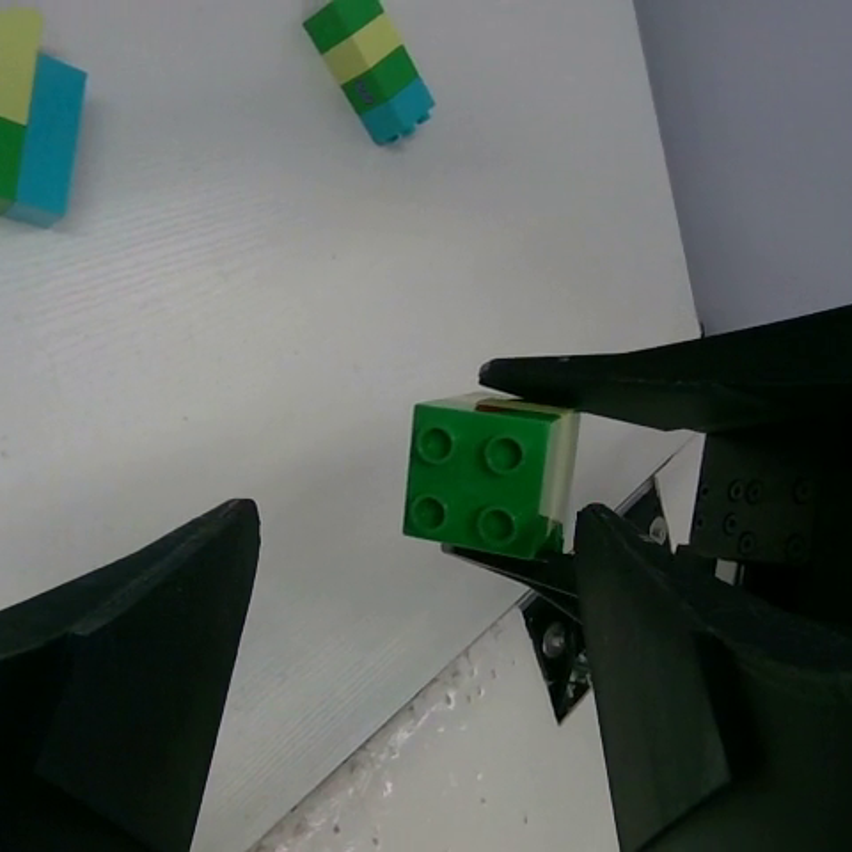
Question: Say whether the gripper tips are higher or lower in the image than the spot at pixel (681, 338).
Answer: lower

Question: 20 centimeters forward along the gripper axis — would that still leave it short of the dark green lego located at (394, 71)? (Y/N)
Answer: Y

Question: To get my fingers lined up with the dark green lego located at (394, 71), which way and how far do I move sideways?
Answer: left by 20 millimeters

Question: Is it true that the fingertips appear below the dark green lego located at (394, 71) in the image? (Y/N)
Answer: Y

